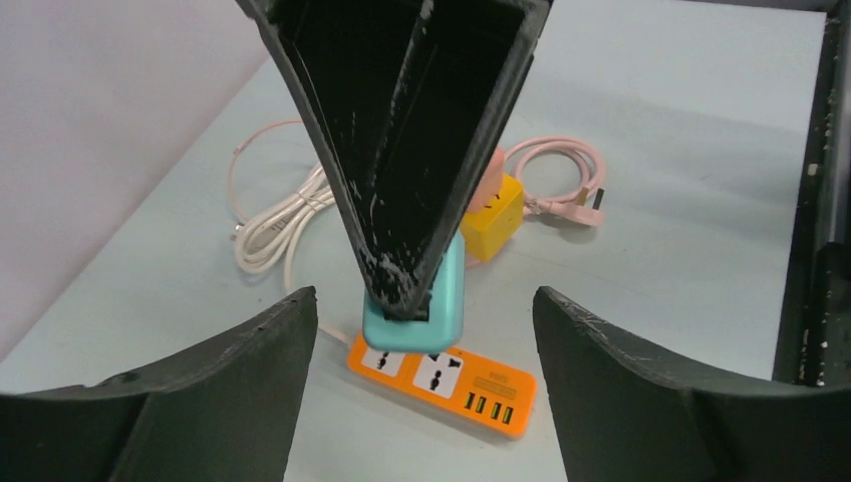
### After a vertical cut through the gripper's center, which piece, right or left, should I keep to get rid of the orange power strip at pixel x=480, y=389?
left

### If a horizontal line sweeps up the photo from its bottom edge, which would it touch first, the yellow cube socket at pixel x=489, y=226 or the orange power strip at pixel x=480, y=389?
the orange power strip

